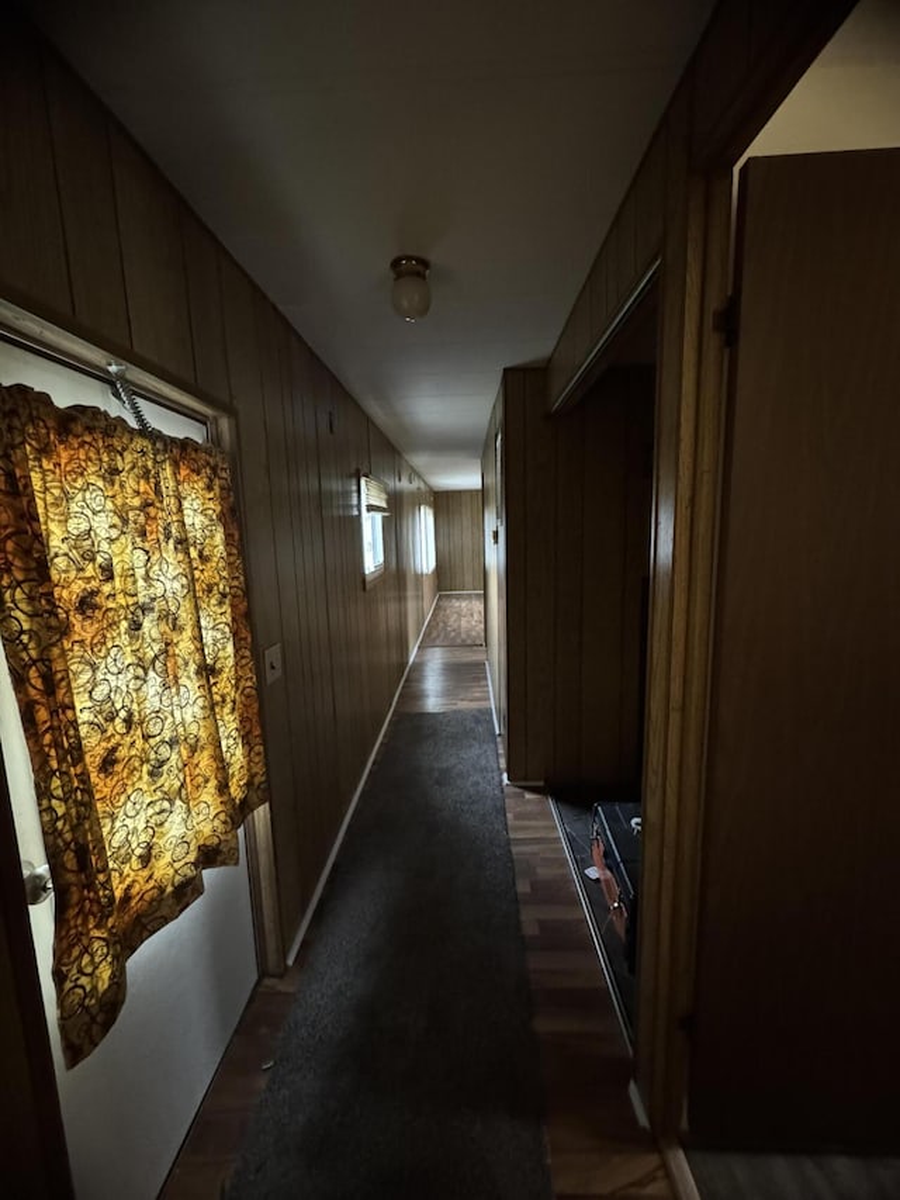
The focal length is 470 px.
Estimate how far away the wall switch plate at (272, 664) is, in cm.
166.8
